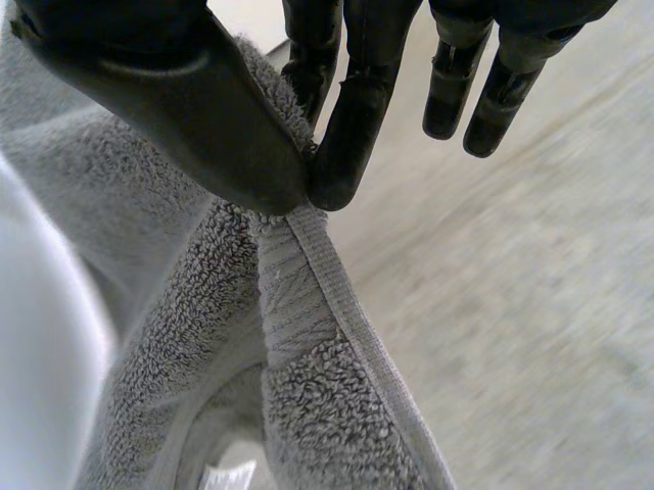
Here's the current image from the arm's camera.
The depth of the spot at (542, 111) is 64.7 cm.
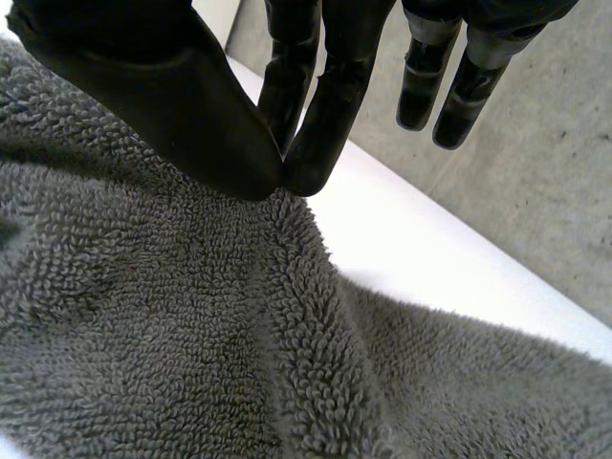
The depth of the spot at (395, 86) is 57.7 cm.
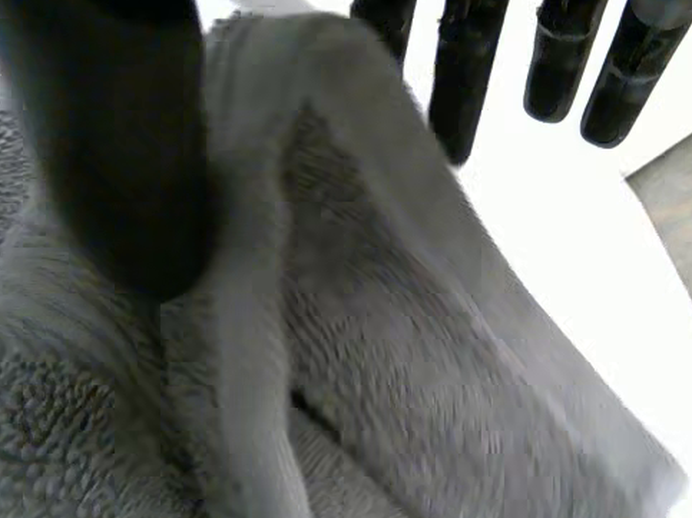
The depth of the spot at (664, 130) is 76.8 cm.
